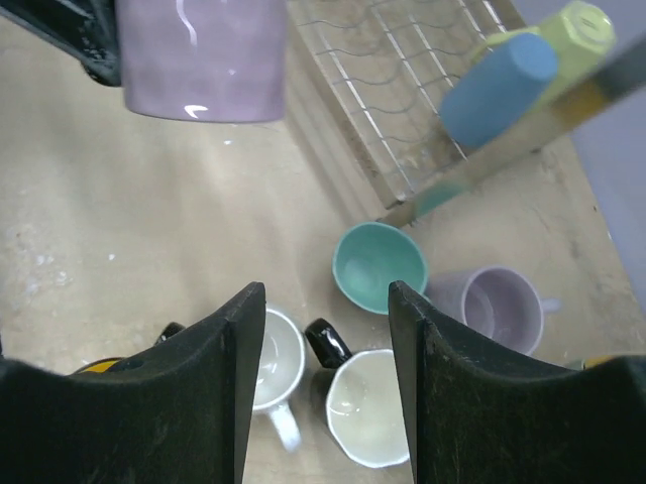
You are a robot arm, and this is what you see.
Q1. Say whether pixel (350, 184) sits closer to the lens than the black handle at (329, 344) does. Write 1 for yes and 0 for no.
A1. 0

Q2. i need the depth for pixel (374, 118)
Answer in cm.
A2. Its depth is about 48.2 centimeters.

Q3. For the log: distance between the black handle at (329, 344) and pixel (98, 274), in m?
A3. About 0.229 meters apart.

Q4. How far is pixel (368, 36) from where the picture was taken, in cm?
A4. 50.8 centimeters.

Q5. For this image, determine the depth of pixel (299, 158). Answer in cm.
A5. The depth is 44.5 centimeters.

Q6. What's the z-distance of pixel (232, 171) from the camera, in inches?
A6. Close to 16.6 inches.

